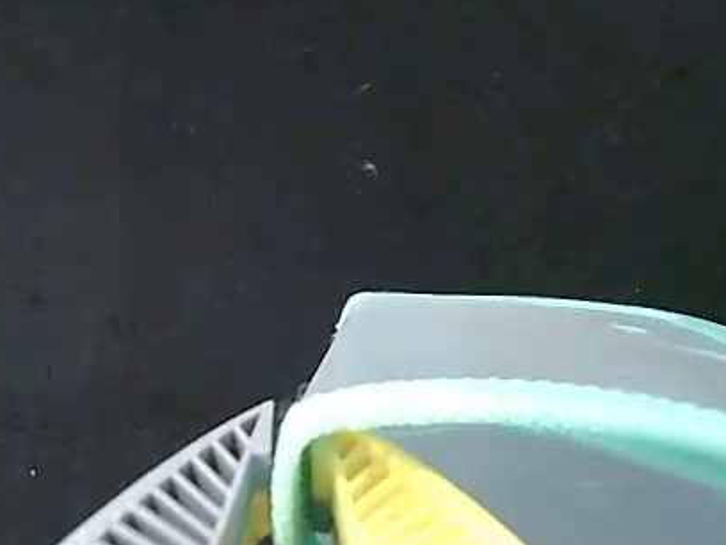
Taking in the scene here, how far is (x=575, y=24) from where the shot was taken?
368 mm

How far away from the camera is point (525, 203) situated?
0.331 meters

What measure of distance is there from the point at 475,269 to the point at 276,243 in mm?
84

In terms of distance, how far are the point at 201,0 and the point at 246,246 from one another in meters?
0.139

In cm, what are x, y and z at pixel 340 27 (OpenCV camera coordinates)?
(-1.1, -11.5, 38.4)

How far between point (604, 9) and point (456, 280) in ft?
0.495

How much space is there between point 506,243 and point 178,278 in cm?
13.5

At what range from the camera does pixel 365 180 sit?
344mm

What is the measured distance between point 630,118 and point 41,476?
0.277 meters

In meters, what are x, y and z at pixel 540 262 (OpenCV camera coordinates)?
(0.069, -0.004, 0.315)

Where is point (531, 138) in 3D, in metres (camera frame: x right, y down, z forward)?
(0.071, -0.057, 0.345)

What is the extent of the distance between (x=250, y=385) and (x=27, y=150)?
0.535 feet

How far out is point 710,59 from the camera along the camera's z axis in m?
0.351

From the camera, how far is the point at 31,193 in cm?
36.0

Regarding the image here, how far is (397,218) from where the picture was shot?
13.20 inches

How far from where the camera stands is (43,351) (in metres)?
0.326

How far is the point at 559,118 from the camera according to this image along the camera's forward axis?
0.347 m

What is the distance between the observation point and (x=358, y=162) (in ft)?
1.144
